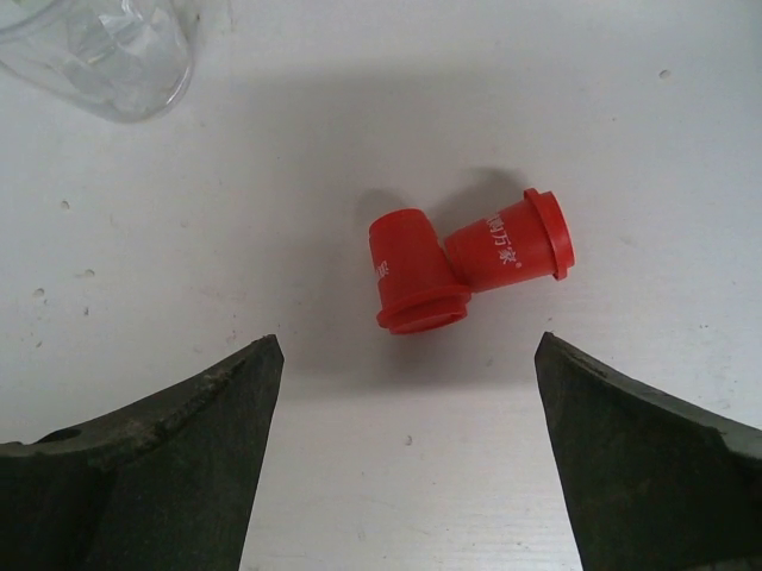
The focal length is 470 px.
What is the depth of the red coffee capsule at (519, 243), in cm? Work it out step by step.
Physical size: about 4.1 cm
Opposite edges: (454, 269), (565, 226)
Size in the image = sqrt((565 - 454)^2 + (269 - 226)^2) = 119 px
Distance from the camera = focal length * physical size / size in the image = 470 * 4.1 / 119 = 16.2 cm
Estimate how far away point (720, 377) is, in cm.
18.3
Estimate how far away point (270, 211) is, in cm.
20.1
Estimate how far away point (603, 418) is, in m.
0.092
